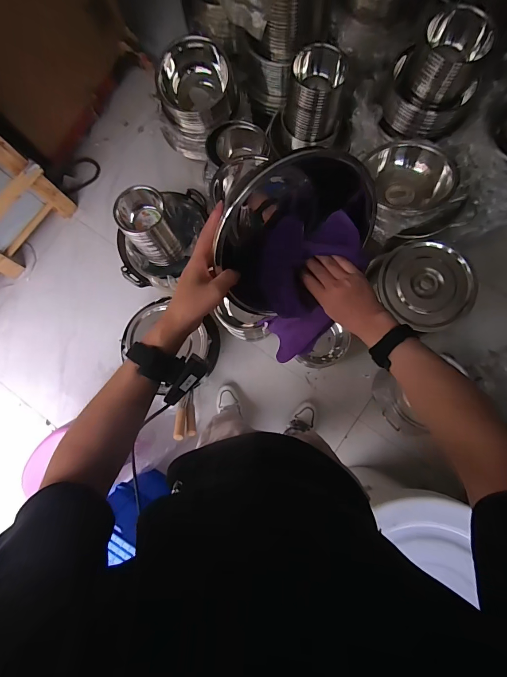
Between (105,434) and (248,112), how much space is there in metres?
1.422

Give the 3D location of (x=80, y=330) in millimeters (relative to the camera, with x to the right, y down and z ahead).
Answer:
(-755, -36, 1452)

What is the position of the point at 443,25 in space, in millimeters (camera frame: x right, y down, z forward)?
(517, -852, 904)

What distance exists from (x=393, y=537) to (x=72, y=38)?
1990mm

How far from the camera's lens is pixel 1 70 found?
117.3cm

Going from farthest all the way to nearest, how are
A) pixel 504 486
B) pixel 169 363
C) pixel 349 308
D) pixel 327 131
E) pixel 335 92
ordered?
pixel 327 131
pixel 335 92
pixel 349 308
pixel 169 363
pixel 504 486

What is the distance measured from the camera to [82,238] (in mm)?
1532

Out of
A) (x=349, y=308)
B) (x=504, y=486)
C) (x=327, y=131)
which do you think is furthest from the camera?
(x=327, y=131)

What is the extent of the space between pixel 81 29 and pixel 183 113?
1.876 ft

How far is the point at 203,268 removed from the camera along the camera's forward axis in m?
0.414

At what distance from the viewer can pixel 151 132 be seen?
154.4cm

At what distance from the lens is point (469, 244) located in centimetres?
125.3

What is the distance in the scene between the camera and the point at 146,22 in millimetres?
1462

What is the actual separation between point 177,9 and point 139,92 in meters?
0.368

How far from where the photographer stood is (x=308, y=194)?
500mm

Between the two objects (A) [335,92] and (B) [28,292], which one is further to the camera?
(B) [28,292]

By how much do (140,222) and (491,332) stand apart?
4.647 ft

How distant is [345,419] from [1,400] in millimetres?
1566

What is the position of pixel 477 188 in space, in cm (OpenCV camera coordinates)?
(70.7, -47.2, 104.8)

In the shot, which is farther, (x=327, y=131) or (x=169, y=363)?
(x=327, y=131)

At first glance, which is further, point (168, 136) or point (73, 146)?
point (73, 146)

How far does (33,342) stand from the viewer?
4.930 ft

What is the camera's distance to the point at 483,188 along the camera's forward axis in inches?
40.72
